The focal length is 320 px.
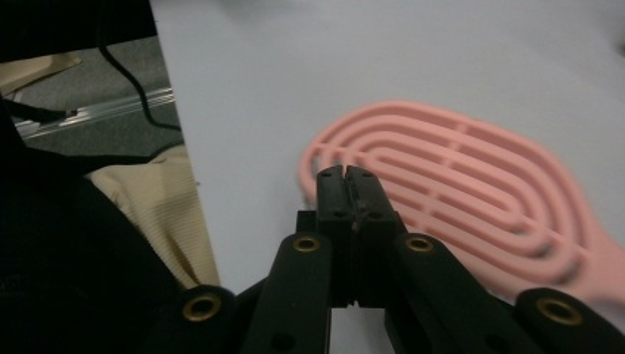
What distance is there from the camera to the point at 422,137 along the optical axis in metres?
0.144

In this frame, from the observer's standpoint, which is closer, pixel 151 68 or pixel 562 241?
pixel 562 241

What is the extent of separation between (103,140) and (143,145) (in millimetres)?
156

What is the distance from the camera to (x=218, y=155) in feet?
0.595

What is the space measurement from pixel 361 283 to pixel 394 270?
0.011 metres

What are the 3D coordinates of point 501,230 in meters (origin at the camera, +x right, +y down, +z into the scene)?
(0.059, 0.017, 0.099)

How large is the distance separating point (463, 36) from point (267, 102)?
6.56 inches

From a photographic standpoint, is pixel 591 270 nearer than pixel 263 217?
Yes

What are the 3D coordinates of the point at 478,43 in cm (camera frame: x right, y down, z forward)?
(12.8, -10.2, 24.5)

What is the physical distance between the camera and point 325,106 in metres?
0.204

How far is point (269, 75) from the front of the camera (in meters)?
0.227

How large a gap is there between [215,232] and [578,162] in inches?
7.54

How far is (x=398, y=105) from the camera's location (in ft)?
0.527

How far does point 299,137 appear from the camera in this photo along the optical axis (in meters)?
0.188

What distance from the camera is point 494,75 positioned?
21.9 cm

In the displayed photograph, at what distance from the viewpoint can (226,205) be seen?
0.160 m

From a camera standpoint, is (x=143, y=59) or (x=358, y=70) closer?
(x=358, y=70)

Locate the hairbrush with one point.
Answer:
[459, 183]
